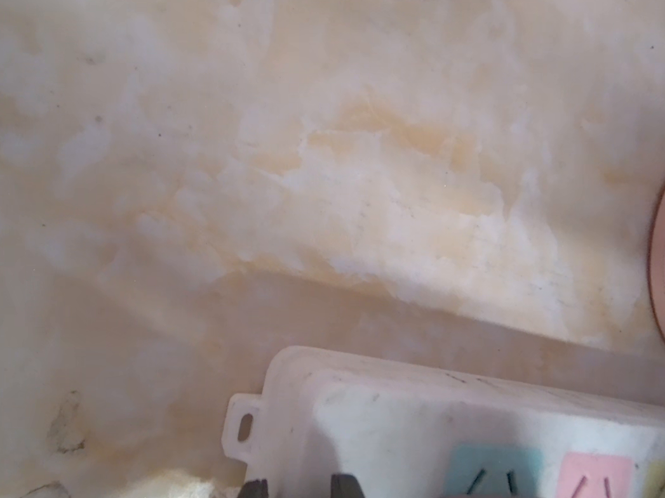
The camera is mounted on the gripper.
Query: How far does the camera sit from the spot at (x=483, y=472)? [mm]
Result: 114 millimetres
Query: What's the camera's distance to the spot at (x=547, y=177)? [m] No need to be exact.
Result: 0.17 metres
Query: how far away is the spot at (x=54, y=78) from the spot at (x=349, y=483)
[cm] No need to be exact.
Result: 11 centimetres
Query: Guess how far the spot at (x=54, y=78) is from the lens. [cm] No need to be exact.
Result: 10 centimetres
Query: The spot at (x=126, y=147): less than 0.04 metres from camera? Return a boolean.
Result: false
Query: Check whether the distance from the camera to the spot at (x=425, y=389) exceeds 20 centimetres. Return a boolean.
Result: false
